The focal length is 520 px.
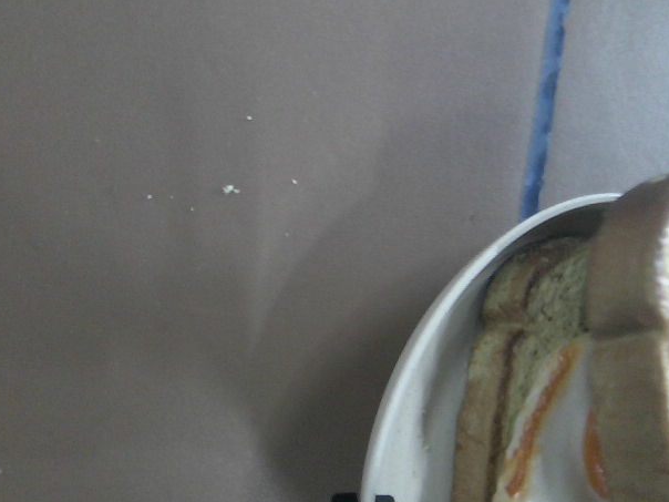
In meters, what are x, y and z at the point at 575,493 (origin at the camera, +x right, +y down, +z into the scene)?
(0.070, 0.070, 0.150)

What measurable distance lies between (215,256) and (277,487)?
8.6 cm

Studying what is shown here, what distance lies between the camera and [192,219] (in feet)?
0.54

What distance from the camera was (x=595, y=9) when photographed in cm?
21.4

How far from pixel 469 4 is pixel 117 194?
0.14 metres

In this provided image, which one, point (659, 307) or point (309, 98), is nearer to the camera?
point (659, 307)

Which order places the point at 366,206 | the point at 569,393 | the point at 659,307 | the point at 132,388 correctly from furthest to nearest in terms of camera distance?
the point at 366,206 → the point at 132,388 → the point at 569,393 → the point at 659,307

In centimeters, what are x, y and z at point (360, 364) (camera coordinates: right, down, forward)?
(1.0, 4.2, 19.2)

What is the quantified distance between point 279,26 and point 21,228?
0.10 meters

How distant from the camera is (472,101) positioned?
19.8 centimetres

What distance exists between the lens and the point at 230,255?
0.17m

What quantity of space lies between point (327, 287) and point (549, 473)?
3.50 inches

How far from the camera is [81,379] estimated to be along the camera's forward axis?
15.8cm

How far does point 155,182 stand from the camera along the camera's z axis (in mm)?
160

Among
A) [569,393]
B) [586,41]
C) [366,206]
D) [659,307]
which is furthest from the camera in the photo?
[586,41]

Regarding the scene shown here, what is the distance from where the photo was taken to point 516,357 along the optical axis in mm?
150

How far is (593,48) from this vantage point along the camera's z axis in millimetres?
216

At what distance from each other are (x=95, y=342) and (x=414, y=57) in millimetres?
146

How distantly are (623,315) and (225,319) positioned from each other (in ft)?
0.38

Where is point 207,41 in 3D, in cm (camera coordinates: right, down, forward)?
(-4.0, -6.6, 16.1)

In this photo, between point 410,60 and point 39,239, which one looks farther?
point 410,60

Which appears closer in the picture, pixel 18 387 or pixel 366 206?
pixel 18 387

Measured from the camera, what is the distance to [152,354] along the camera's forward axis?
16.5cm
